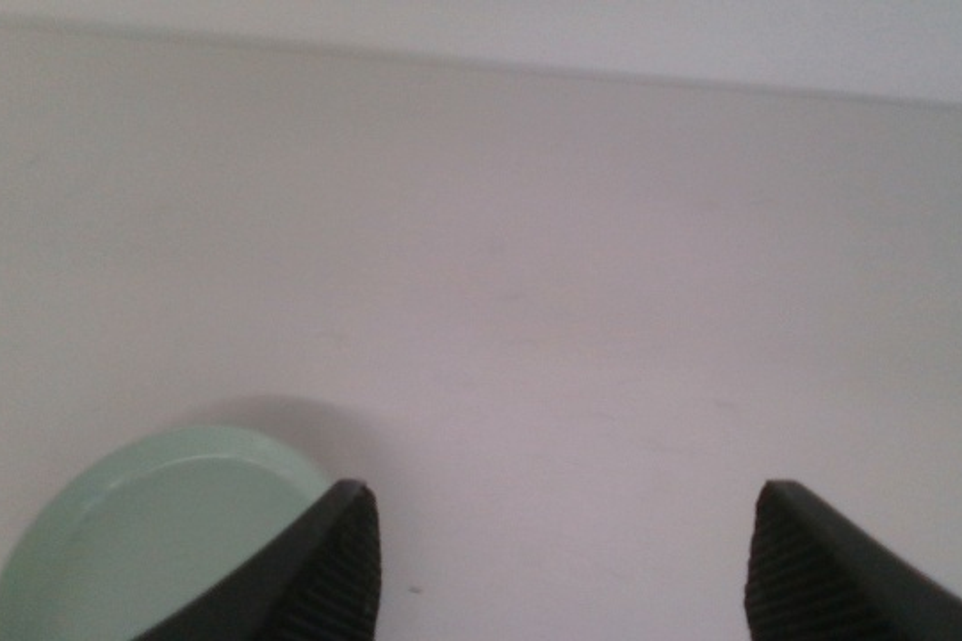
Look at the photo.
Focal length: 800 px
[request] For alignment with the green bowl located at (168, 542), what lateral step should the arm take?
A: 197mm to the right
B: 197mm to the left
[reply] B
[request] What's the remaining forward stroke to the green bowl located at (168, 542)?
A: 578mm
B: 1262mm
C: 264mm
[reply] C
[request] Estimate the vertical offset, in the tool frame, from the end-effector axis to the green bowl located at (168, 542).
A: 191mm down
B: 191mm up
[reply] A
